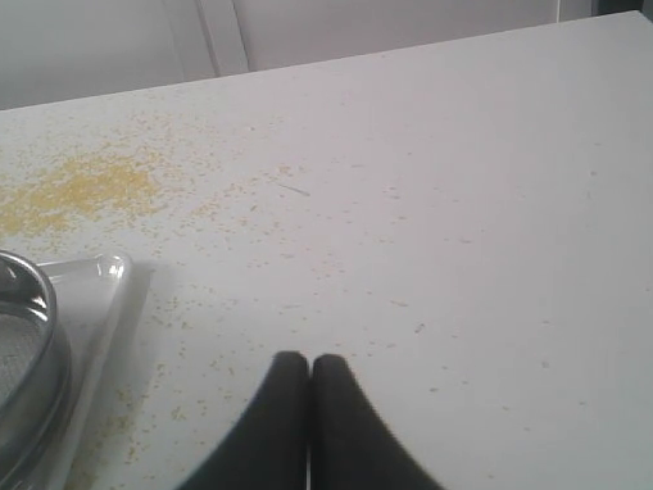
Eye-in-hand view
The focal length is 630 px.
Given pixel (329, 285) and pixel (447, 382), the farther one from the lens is pixel (329, 285).
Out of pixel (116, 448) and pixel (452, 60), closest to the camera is pixel (116, 448).
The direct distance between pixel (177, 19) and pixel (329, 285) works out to 832 mm.
